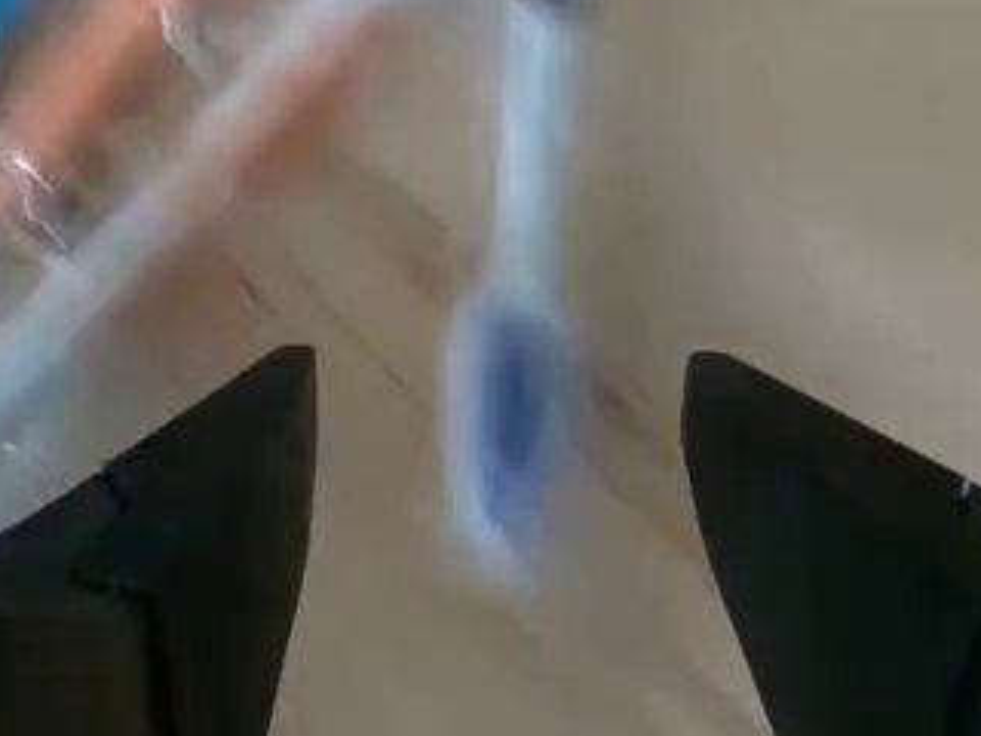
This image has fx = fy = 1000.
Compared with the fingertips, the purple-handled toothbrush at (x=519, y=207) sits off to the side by 0.005 m right.
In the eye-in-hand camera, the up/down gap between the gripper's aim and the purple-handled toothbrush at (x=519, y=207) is 0.011 m up.
